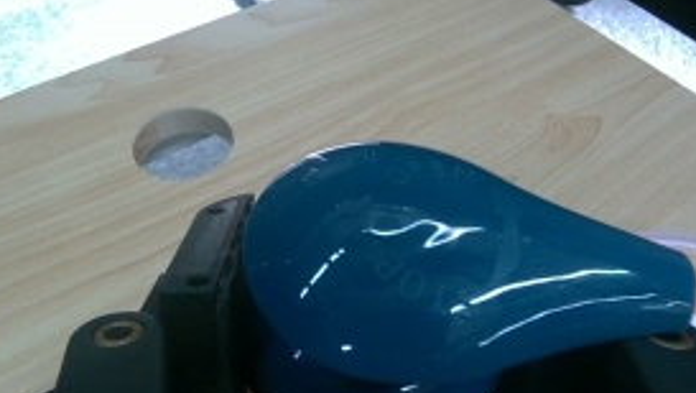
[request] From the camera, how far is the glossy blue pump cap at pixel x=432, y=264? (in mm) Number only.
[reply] 73
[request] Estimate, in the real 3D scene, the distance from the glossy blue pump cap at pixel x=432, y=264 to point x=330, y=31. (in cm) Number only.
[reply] 28.6
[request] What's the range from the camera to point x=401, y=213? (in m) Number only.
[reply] 0.076
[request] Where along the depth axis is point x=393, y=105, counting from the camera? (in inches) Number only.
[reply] 11.7
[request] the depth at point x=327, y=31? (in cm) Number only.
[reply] 33.7
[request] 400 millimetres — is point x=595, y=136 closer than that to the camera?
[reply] Yes
